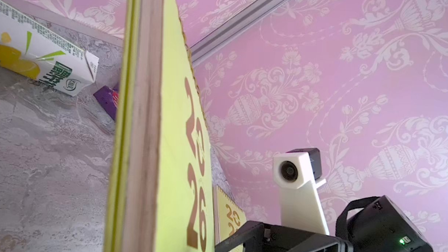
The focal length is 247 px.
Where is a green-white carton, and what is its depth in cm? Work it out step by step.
Pixel: (11, 41)
Endpoints: (1, 66), (29, 16)
Size in pixels = sqrt((29 - 1)**2 + (66 - 16)**2) = 57 px
Actual size ~ 5.5 cm
Depth = focal length * actual size / size in pixels = 247 * 5.5 / 57 = 23.8 cm
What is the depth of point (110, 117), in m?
0.377
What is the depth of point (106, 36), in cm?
47.4
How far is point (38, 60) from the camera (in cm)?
25.7
